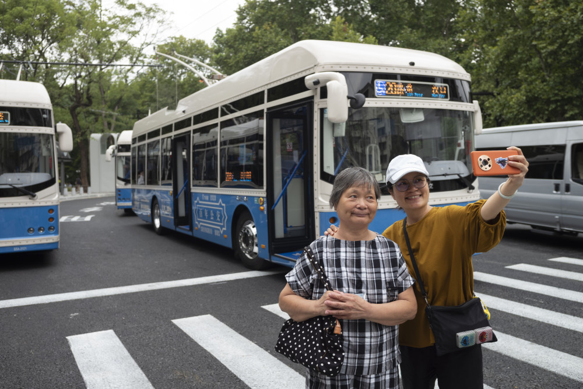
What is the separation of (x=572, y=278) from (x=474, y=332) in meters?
6.84

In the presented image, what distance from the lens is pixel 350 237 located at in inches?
88.5

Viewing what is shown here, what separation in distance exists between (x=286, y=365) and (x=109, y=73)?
35.9 metres

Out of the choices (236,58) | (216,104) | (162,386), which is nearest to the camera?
(162,386)

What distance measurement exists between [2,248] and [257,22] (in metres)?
25.6

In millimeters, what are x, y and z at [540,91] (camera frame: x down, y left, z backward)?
(-3178, -7701, -16391)

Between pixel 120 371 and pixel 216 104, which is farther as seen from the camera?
pixel 216 104

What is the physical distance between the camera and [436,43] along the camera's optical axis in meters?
26.2

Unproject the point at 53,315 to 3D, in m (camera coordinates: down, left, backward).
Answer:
(1.44, 2.84, -6.30)

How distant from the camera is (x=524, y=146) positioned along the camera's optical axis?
39.5 ft

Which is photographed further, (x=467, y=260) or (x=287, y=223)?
(x=287, y=223)

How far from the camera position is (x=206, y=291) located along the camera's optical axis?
749 centimetres

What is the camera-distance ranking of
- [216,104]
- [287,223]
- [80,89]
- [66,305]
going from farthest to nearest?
[80,89] > [216,104] > [287,223] > [66,305]

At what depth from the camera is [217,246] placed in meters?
12.3

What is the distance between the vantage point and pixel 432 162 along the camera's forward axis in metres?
7.05

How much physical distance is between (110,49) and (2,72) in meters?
6.97

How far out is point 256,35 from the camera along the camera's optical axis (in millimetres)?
28062

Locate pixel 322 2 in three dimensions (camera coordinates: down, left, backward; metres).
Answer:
(-11.44, -1.86, -31.56)

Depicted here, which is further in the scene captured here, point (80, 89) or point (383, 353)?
point (80, 89)

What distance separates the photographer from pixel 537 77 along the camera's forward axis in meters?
16.9

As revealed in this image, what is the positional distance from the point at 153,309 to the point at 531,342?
4.26 meters

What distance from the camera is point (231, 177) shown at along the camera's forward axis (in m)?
9.37

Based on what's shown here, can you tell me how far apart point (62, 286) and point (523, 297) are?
6.61 metres
